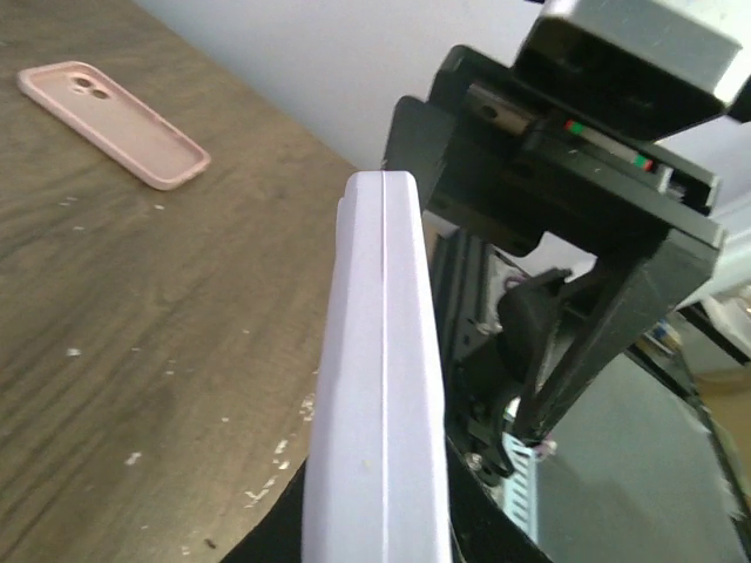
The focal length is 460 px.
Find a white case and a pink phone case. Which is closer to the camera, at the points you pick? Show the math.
White case: pixel (377, 483), depth ≈ 5.4 cm
Pink phone case: pixel (76, 93), depth ≈ 41.8 cm
Depths: 5.4 < 41.8
Answer: white case
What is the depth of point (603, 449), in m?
0.562
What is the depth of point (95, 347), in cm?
29.4
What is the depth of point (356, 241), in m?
0.086
